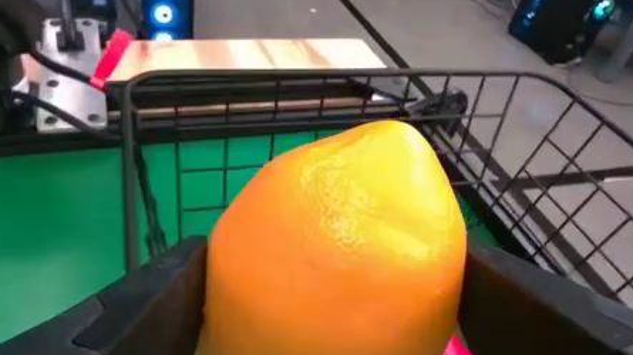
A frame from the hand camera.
Operator: Is the fruit at x=336, y=281 positioned less than 4.1 cm from the arm's fingertips?
Robot: yes
